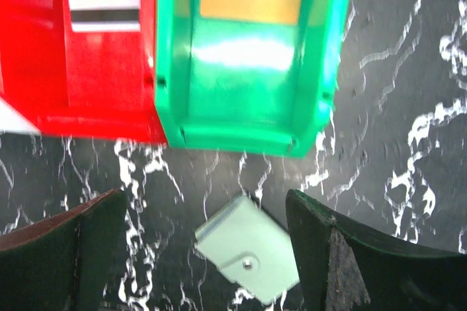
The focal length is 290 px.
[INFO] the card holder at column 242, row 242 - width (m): 0.11
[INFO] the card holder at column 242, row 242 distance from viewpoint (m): 0.29
